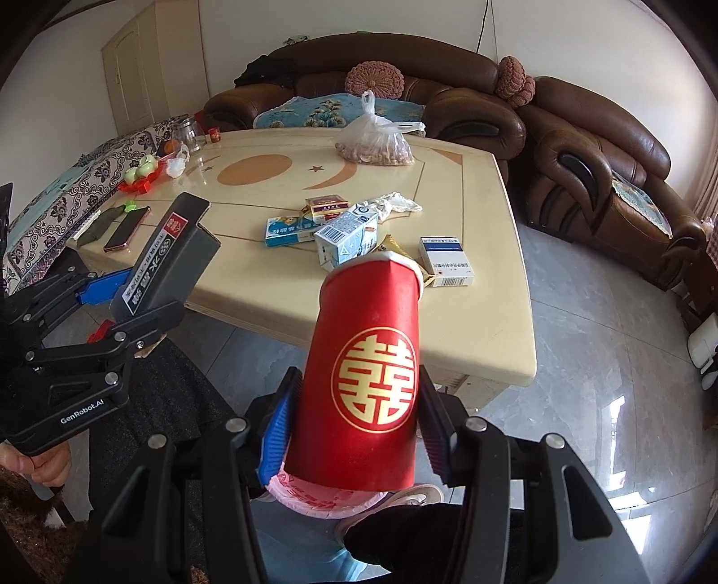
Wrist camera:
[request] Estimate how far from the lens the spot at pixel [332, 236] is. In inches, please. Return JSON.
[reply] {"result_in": 13.0}
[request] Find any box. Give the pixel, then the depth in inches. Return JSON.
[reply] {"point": [165, 260], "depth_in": 5.3}
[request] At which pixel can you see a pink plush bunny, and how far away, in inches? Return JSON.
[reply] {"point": null, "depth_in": null}
